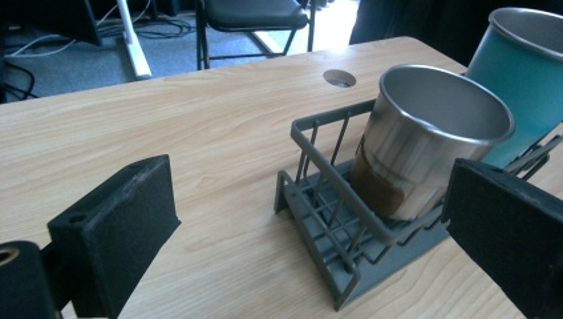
Q1. Check whether the camera can see a teal cup.
A1. Yes.

Q2. The surface at (308,76) is how far from the surface at (129,215)?
A2. Best guess: 38.5 cm.

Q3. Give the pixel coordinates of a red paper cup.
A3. I don't see a red paper cup.

Q4. Need the closer of the steel cup near (426,149) and the surface at (485,47) to the camera.
A4. Looks like the steel cup near (426,149).

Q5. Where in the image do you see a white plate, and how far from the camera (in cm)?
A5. No white plate in view, so I can't say.

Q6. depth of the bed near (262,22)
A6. I can't find the bed in this picture.

Q7. Relative to the camera, is the surface at (392,83) farther off than the surface at (480,229)?
A7. Yes.

